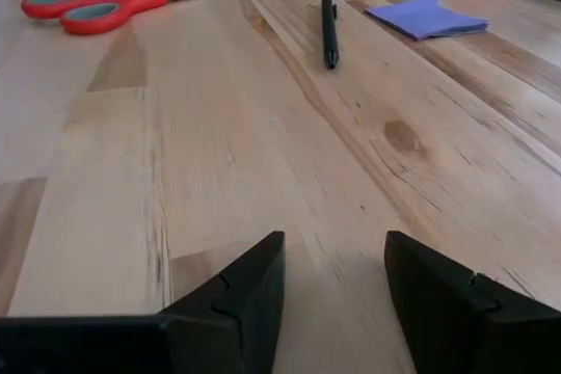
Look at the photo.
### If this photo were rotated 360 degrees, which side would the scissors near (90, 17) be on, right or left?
Left.

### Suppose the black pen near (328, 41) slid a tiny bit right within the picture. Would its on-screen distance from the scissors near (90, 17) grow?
Yes.

